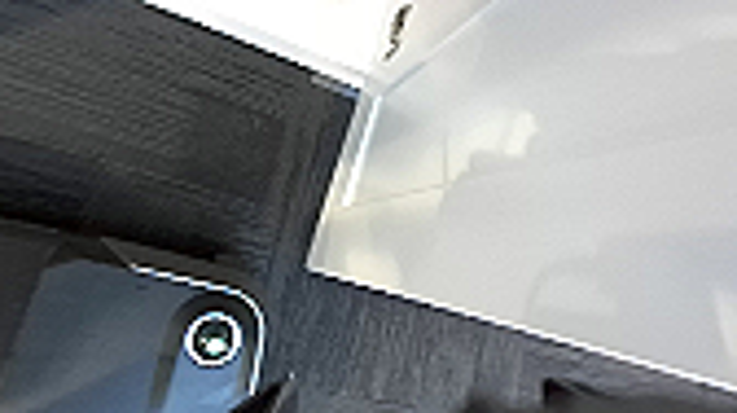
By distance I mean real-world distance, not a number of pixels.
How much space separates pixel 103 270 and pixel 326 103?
510 mm

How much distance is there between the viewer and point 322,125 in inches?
30.24

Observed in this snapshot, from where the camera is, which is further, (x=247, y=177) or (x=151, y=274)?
(x=247, y=177)

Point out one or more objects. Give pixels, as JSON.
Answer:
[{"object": "white wardrobe panel", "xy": [550, 186]}]

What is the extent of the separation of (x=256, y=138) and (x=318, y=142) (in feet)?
0.39

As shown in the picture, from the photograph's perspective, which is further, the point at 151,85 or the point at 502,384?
the point at 502,384

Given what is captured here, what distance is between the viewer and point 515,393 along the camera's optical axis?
2.975 feet

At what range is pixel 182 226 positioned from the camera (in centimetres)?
67.3

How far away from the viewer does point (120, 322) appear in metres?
0.40

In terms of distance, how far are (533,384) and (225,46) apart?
1015mm

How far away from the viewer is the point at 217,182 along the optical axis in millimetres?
696

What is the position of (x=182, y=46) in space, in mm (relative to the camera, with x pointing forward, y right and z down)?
(683, -315, -293)

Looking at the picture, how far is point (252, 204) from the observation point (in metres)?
0.72

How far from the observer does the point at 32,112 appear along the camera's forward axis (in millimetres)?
601

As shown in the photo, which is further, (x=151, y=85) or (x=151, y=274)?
(x=151, y=85)

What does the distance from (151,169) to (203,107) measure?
143mm

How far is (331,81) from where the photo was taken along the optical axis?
777mm

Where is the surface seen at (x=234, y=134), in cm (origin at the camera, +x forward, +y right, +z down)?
(71.0, -22.9, -14.1)
